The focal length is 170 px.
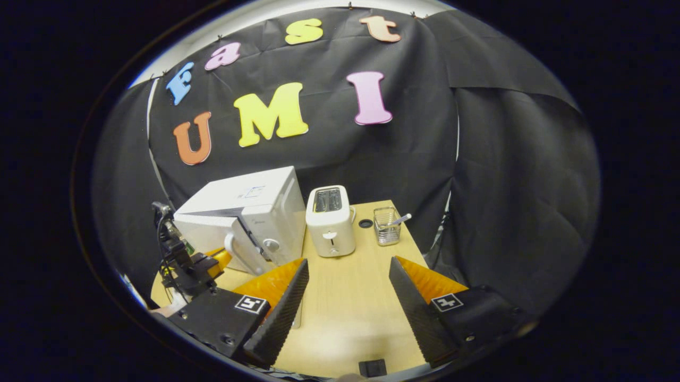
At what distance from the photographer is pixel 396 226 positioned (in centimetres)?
48.7

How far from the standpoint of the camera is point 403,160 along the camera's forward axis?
2.499 ft

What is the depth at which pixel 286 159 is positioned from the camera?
75.9cm

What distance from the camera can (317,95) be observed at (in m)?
0.625

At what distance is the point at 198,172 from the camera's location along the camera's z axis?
0.719 meters

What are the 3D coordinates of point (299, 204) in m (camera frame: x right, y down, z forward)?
(-0.157, 0.036, 0.600)

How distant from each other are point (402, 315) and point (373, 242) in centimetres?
29.5

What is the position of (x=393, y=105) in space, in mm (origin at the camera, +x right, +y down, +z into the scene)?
(224, -453, 629)

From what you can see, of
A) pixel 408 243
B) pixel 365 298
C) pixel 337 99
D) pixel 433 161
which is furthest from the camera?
pixel 433 161

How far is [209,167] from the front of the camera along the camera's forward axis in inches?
28.28

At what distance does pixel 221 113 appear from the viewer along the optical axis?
60.0 cm

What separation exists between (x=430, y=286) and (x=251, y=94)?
94.7cm

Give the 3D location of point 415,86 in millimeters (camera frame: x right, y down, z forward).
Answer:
(337, -575, 570)

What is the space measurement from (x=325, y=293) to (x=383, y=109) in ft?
2.634

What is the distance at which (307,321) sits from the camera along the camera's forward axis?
0.985 ft

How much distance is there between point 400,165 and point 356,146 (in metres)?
0.242

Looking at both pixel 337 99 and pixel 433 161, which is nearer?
pixel 337 99

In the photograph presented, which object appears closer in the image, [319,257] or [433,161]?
[319,257]

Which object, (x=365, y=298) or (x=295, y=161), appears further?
(x=295, y=161)

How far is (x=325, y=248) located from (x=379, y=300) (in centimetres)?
23.0

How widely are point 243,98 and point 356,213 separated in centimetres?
84.3

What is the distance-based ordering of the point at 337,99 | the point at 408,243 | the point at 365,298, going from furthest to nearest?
the point at 337,99, the point at 408,243, the point at 365,298

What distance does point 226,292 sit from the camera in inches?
2.55
